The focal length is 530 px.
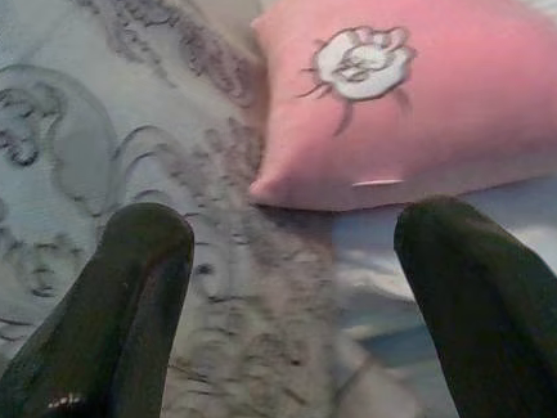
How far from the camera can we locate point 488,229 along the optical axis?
87 mm

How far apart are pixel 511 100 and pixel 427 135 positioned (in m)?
0.059

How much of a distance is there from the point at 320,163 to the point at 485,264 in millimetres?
289

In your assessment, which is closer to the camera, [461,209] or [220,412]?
[461,209]

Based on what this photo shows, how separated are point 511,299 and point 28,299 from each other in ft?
0.647

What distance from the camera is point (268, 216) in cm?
36.8

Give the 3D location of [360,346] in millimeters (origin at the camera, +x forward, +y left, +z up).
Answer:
(400, -60, -102)

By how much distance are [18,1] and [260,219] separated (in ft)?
0.630

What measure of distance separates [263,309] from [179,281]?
22.4 centimetres

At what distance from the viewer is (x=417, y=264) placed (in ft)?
0.337

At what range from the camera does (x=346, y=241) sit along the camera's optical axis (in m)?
0.419

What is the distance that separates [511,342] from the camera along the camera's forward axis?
2.73 inches

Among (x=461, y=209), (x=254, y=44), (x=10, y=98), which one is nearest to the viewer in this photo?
(x=461, y=209)

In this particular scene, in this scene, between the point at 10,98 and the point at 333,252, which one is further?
the point at 333,252

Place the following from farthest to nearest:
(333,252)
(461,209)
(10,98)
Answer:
(333,252), (10,98), (461,209)

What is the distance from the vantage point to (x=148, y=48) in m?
0.342

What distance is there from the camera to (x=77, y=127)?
0.239 m

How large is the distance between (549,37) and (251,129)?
9.06 inches

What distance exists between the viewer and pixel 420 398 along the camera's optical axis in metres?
0.420

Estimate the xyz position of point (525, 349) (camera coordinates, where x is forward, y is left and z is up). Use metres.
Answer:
(0.066, -0.030, -0.017)

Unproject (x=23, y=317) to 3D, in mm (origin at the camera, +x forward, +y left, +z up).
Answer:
(214, 104, -44)

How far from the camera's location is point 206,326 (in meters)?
0.280

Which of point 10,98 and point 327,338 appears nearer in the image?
point 10,98
